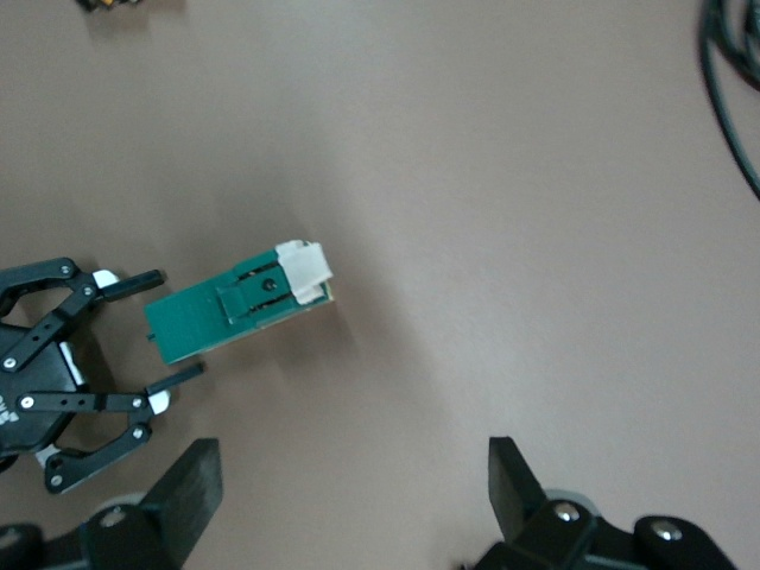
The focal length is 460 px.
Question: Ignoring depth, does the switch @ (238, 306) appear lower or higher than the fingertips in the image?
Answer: Higher

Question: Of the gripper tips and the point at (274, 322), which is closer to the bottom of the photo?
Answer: The gripper tips

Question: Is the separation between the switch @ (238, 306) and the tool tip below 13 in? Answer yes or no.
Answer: Yes

